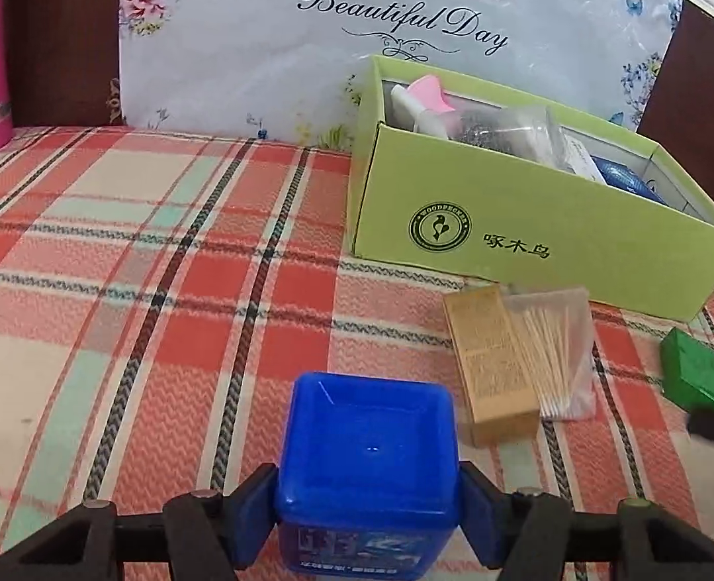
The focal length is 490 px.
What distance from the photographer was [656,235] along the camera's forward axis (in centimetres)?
27.8

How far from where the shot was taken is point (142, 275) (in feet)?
0.844

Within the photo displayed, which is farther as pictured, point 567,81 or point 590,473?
point 567,81

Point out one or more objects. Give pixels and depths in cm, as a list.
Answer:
- blue tub (368, 468): 13.0 cm

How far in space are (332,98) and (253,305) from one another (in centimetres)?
23.9

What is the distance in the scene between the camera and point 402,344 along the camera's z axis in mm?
255

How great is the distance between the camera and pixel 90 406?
0.191 meters

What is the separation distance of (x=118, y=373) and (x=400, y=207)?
0.569 feet

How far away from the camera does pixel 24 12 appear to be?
334 mm

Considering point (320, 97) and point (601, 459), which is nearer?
point (601, 459)

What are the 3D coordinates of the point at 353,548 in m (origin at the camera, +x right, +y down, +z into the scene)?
(-0.001, 0.073, 0.126)

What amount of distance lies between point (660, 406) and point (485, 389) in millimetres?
144

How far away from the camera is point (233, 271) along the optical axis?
0.273 m

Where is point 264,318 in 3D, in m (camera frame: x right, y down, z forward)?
(-0.048, 0.014, 0.251)

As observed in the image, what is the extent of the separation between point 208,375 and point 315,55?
295 millimetres

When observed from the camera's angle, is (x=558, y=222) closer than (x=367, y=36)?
Yes

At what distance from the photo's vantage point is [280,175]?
0.366 m

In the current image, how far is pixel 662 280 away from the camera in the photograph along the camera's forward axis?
1.000 feet
